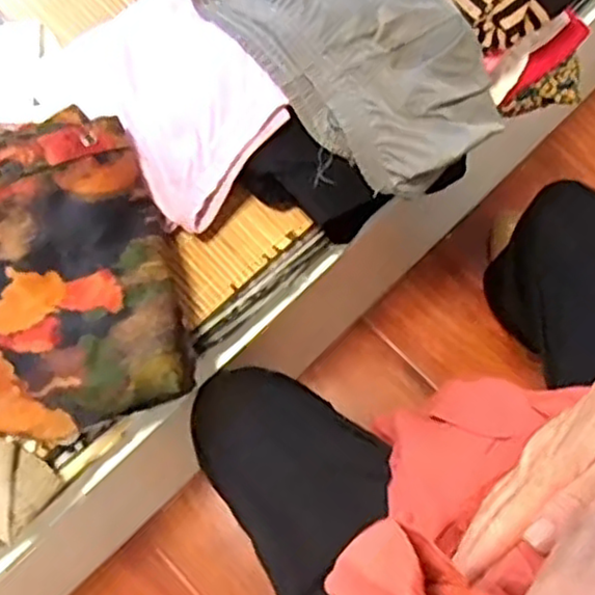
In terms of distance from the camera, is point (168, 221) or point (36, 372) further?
point (168, 221)

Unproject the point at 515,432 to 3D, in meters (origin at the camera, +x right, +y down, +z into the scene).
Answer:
(0.148, 0.091, 0.486)

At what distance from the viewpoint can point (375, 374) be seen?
3.617 feet

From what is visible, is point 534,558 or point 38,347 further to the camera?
point 38,347

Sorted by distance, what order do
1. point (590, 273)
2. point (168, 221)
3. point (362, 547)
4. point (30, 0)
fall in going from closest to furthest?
point (362, 547)
point (590, 273)
point (168, 221)
point (30, 0)

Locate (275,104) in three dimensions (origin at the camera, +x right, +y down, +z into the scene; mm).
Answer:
(-18, -175, 666)

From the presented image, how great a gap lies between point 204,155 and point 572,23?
1.310 feet

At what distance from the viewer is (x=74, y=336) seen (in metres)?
0.639

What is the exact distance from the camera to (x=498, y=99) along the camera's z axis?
0.722 m

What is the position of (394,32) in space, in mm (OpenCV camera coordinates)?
(89, -240, 656)

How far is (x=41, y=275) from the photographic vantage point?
2.117 feet

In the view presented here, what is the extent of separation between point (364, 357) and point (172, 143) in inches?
20.42

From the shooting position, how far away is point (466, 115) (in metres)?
0.663

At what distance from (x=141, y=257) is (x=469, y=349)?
60.0cm

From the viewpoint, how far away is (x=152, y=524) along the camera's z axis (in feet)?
3.547

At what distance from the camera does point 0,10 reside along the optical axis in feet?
2.704

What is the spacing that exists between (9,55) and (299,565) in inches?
22.50

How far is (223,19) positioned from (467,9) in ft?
0.747

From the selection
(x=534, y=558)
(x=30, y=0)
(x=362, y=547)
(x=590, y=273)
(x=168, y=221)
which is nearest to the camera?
(x=362, y=547)

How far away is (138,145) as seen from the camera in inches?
28.10

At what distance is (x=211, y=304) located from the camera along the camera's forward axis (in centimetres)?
73.0

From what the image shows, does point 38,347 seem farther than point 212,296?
No

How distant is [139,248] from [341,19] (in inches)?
10.89
